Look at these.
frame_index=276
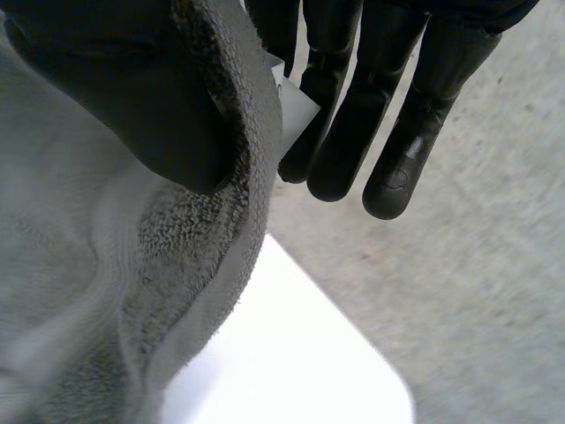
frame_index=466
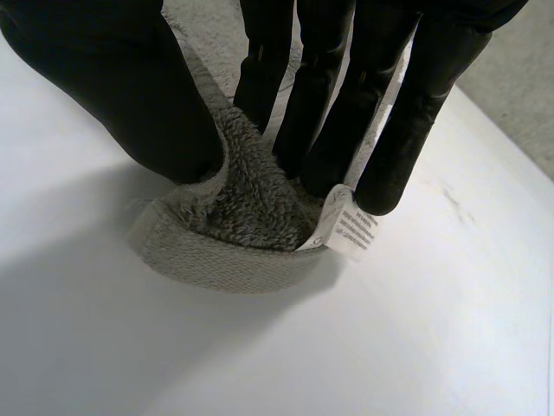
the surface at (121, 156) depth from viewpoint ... 139 mm
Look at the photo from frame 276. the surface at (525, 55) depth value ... 494 mm
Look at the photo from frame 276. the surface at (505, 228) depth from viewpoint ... 539 mm
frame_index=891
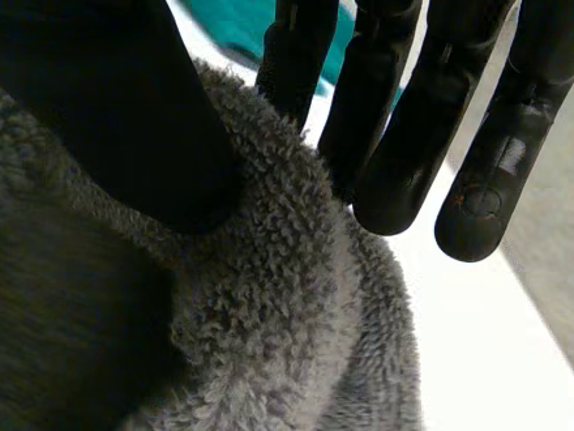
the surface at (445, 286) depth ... 455 mm
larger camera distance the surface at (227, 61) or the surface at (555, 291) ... The surface at (555, 291)
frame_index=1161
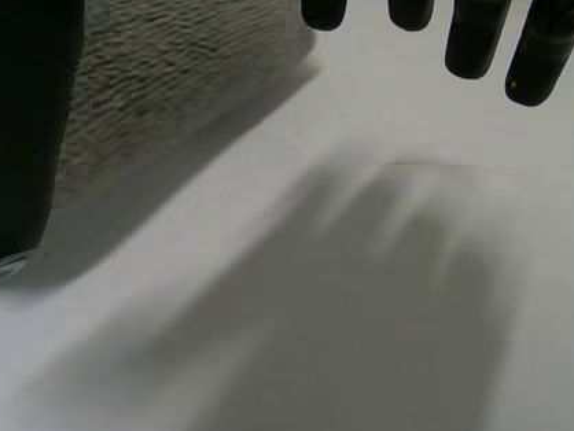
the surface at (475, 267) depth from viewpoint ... 201 mm
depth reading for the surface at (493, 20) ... 135 mm
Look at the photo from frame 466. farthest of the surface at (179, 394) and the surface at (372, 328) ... The surface at (372, 328)
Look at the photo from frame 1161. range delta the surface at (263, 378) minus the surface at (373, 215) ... -65 mm
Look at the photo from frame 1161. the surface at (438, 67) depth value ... 357 mm
